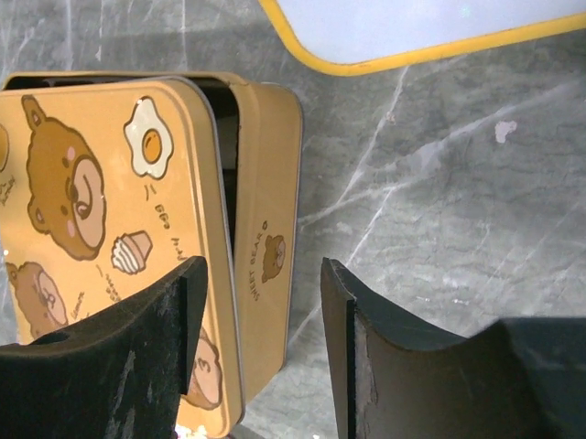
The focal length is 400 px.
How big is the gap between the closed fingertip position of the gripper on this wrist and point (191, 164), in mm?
51

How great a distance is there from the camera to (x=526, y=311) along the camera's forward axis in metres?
0.182

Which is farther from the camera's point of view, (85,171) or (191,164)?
(85,171)

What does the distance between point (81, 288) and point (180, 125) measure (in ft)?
0.434

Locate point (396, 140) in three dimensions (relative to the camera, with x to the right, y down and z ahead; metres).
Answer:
(0.050, -0.038, 0.193)

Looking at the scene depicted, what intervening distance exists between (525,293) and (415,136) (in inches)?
3.40

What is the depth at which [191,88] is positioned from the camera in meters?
0.159

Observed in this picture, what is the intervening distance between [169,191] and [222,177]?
0.023 metres

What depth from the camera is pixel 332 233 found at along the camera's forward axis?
0.218 m

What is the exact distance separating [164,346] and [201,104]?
0.099 m

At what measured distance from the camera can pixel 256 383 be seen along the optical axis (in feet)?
0.726

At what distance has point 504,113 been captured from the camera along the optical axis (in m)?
0.171

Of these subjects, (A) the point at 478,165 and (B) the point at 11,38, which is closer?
(A) the point at 478,165

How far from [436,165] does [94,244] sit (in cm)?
17.8

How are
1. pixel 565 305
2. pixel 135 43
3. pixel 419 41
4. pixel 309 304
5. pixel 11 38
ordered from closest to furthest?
pixel 419 41, pixel 565 305, pixel 309 304, pixel 135 43, pixel 11 38

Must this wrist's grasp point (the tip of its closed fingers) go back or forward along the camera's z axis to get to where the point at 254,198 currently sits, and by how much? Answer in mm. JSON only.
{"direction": "forward", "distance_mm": 35}

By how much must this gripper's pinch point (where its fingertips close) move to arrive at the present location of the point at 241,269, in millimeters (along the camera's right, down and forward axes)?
(-14, 5, 38)

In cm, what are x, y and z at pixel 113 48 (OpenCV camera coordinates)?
(-12.3, -11.7, 26.4)

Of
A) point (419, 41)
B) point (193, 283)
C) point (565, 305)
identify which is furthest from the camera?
point (565, 305)

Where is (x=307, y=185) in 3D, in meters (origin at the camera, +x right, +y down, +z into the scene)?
(0.008, -0.019, 0.219)

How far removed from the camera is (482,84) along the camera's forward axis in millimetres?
173

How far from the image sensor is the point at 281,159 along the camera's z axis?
0.198 m

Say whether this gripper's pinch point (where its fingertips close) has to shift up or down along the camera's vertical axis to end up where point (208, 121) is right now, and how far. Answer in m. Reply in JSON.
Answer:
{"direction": "up", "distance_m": 0.058}

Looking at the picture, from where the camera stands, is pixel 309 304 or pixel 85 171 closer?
pixel 85 171

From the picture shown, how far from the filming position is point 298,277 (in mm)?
232

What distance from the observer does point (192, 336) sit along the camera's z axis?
0.413ft

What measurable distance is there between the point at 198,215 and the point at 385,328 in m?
0.105
